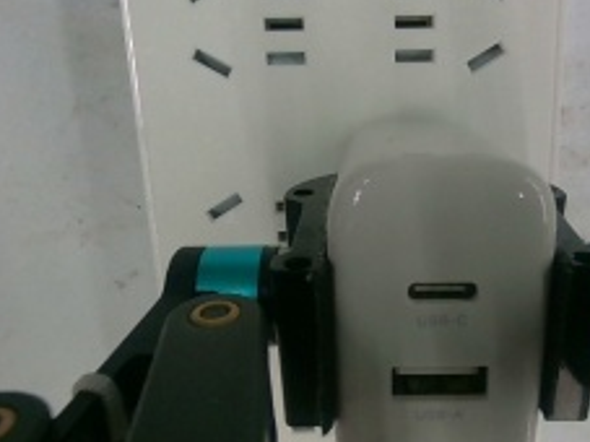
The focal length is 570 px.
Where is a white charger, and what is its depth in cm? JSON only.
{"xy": [440, 209], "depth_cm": 8.0}
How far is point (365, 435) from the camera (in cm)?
9.0
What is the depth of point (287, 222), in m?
0.11
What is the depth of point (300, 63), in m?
0.11
